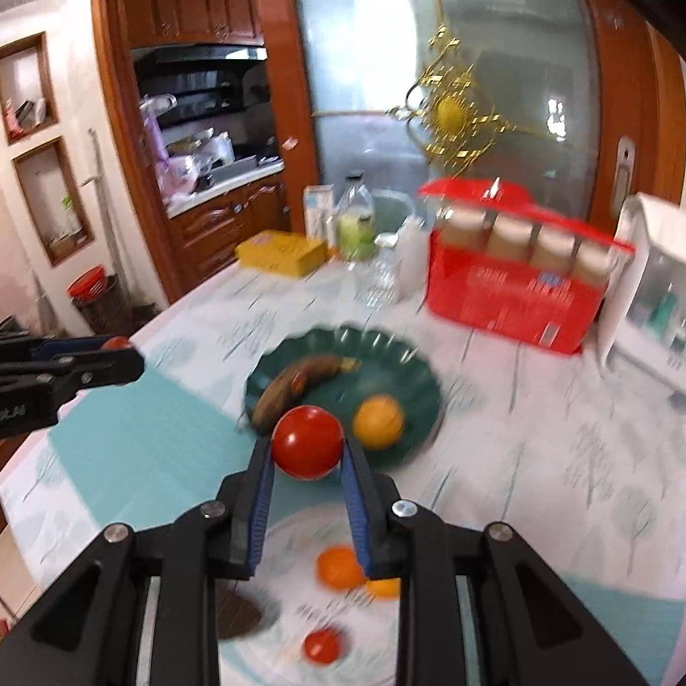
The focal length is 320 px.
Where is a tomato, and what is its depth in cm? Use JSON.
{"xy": [306, 441], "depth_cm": 11.0}
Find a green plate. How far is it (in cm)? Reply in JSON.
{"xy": [391, 368], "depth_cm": 42.6}
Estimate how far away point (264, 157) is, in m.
1.786
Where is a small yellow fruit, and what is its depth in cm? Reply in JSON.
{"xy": [380, 420], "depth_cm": 32.2}
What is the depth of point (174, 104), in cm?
101.2
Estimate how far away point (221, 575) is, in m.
0.066
